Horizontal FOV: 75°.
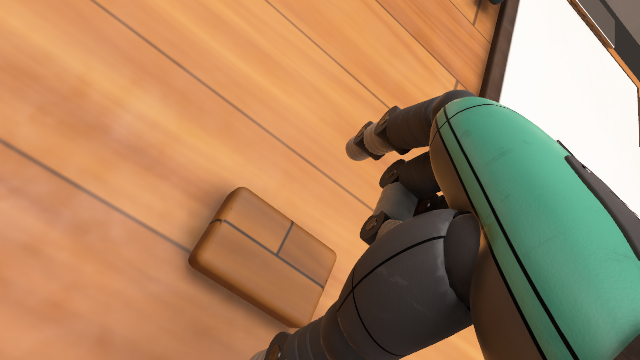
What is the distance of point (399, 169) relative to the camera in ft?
0.594

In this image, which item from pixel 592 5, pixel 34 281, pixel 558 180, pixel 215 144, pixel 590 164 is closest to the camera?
pixel 558 180

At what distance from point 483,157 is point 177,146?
0.751 ft

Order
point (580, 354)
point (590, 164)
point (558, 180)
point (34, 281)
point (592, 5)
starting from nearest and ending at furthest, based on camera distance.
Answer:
point (580, 354), point (558, 180), point (34, 281), point (590, 164), point (592, 5)

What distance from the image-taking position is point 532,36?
600mm

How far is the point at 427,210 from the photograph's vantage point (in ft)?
0.593

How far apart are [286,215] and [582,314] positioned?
25.9 centimetres

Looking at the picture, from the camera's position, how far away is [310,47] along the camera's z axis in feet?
1.246

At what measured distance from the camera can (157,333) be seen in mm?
248

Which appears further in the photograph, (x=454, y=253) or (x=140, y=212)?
(x=140, y=212)

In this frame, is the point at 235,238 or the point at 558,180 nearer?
the point at 558,180

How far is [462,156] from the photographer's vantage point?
0.357 feet

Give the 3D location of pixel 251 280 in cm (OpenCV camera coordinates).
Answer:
(-4.3, 6.3, 26.2)

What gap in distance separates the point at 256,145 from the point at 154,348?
0.153 meters

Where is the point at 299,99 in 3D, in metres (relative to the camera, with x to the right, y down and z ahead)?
(-0.017, -0.068, 0.356)

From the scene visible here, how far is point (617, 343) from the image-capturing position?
64mm

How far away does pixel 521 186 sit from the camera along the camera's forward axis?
91 millimetres

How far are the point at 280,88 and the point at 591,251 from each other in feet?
0.978

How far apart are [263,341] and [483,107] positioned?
0.731 feet

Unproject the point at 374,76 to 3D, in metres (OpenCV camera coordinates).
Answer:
(0.054, -0.102, 0.417)

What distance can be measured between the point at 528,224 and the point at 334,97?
1.011ft

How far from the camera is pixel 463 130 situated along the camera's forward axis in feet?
0.377

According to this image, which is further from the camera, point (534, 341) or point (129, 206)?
point (129, 206)
